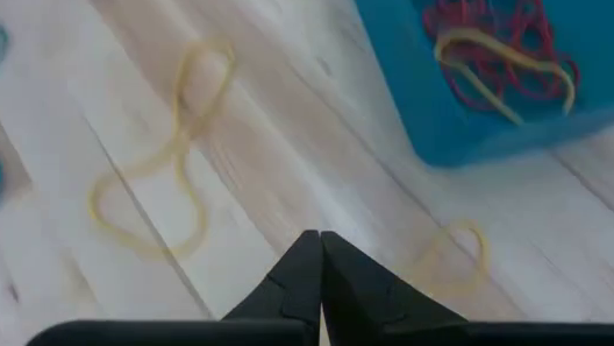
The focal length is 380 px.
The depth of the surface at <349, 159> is 0.219 m.
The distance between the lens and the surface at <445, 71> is 0.234 m.
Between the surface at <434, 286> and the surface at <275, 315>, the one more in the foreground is the surface at <275, 315>.
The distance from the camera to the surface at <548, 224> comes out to 0.209 m.
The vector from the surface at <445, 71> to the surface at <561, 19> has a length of 0.075 m.
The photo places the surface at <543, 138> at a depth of 0.205 m.
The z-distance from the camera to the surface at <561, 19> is 0.237 m.
